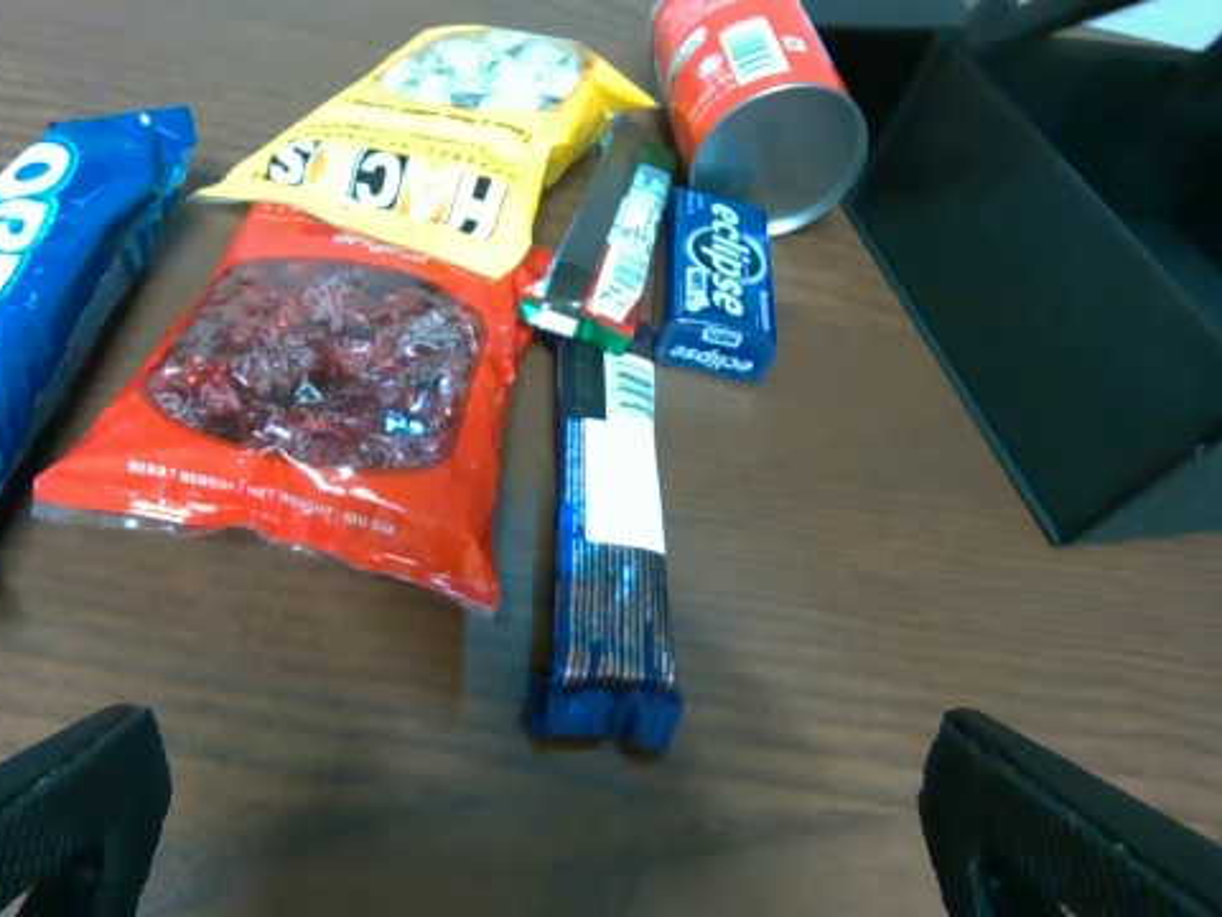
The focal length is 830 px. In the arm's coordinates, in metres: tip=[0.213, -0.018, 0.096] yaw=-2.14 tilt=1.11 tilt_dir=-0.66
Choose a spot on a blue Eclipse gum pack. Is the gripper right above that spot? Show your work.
Blue Eclipse gum pack: at (716, 340)
Where the gripper would land: (432, 907)
Error right in the image ~ 0.079 m
Error up in the image ~ 0.171 m
Image right, in the arm's axes = (cos(yaw), sin(yaw)) = (cos(-2.14), sin(-2.14)) = (-0.539, -0.842)
Image up, in the arm's axes = (-sin(yaw), cos(yaw)) = (0.842, -0.539)
Move = error right * image right + error up * image up = 0.079 * (-0.539, -0.842) + 0.171 * (0.842, -0.539) = (0.101, -0.159) m
Target = tip + move = (0.213, -0.018) + (0.101, -0.159) = (0.314, -0.177) m
Length of the move = sqrt(0.101**2 + (-0.159)**2) = 0.188 m
Lined up (within 0.02 m)? 0.188 >= 0.02, so no
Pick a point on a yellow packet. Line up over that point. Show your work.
Yellow packet: at (421, 161)
Where the gripper would land: (432, 907)
Error right in the image ~ -0.026 m
Error up in the image ~ 0.217 m
Image right, in the arm's axes = (cos(yaw), sin(yaw)) = (cos(-2.14), sin(-2.14)) = (-0.539, -0.842)
Image up, in the arm's axes = (-sin(yaw), cos(yaw)) = (0.842, -0.539)
Move = error right * image right + error up * image up = -0.026 * (-0.539, -0.842) + 0.217 * (0.842, -0.539) = (0.197, -0.095) m
Target = tip + move = (0.213, -0.018) + (0.197, -0.095) = (0.410, -0.113) m
Length of the move = sqrt(0.197**2 + (-0.095)**2) = 0.219 m
Lined up to begin with (within 0.02 m)? 0.219 >= 0.02, so no
